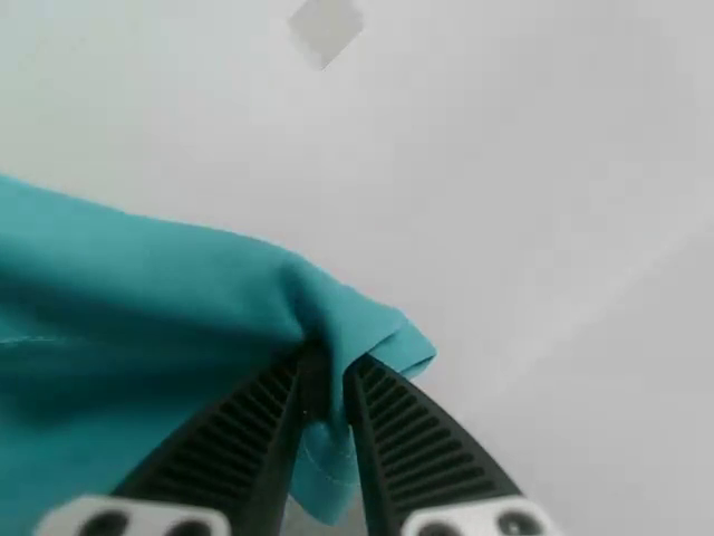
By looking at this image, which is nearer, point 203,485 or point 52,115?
point 203,485

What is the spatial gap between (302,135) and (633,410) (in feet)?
1.77

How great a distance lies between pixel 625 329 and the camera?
636mm

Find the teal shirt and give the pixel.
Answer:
(146, 324)

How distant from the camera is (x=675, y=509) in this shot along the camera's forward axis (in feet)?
2.25

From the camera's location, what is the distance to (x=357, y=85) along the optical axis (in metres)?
0.54

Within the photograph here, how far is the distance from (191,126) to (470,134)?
11.94 inches

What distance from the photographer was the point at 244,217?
59.3 cm

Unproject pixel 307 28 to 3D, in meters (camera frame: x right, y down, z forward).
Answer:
(-0.061, -0.245, 0.516)

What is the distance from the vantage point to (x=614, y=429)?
0.67 meters

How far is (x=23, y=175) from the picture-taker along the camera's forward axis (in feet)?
1.85

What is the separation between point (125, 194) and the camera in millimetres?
582

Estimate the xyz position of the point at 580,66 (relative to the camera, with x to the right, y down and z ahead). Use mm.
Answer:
(222, -210, 525)

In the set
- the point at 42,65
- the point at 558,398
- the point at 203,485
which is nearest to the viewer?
the point at 203,485

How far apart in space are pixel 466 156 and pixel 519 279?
0.556 ft

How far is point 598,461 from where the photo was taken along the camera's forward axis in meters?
0.68

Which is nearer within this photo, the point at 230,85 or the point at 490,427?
the point at 230,85

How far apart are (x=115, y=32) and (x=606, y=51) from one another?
500 mm
